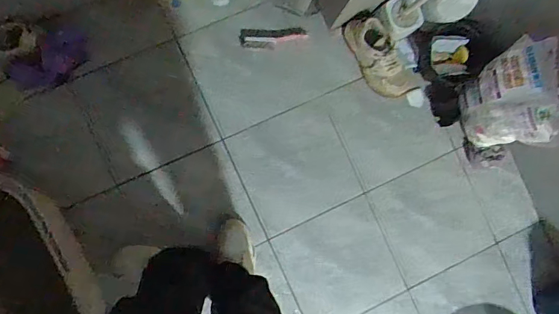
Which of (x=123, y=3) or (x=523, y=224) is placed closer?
(x=123, y=3)

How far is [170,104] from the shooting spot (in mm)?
1182

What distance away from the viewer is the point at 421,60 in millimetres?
1207

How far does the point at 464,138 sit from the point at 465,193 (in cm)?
16.9

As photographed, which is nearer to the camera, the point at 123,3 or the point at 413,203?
the point at 123,3

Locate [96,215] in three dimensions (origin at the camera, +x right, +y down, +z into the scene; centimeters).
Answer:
(-46.5, 14.8, 110.7)

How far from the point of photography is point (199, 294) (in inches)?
42.27

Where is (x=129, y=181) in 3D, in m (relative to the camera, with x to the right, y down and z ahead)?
(-0.394, 0.066, 1.145)

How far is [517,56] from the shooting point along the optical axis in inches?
40.57

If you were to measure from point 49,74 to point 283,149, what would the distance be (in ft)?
2.090

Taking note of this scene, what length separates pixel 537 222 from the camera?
1.238 m

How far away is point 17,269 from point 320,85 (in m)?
0.867

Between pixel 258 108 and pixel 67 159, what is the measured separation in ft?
1.689

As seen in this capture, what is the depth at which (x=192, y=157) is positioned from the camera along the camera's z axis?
1.162 metres

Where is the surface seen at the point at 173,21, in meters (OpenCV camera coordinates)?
(-0.284, -0.362, 1.167)

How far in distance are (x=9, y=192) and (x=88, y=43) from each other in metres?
0.423

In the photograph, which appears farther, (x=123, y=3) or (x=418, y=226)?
(x=418, y=226)

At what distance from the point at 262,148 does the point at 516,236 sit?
30.45 inches

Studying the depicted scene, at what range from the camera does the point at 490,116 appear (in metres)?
1.106

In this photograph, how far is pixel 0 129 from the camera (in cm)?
107.0

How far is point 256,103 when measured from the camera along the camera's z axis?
3.923 ft
